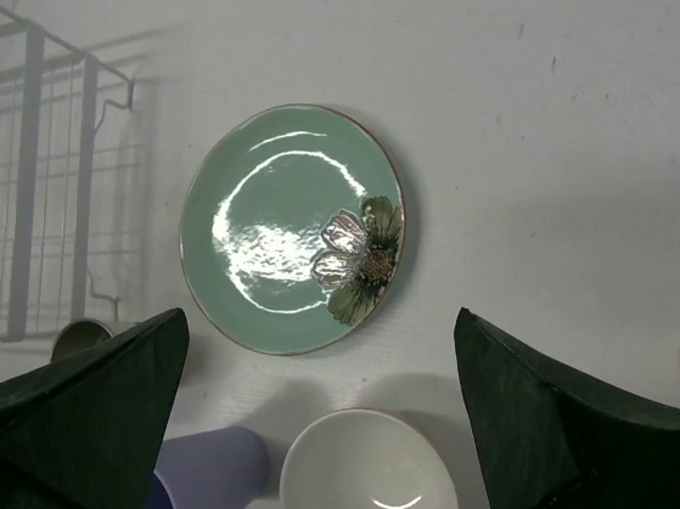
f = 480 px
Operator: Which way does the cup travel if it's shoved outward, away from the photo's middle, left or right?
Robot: left
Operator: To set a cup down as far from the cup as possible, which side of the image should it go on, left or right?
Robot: right
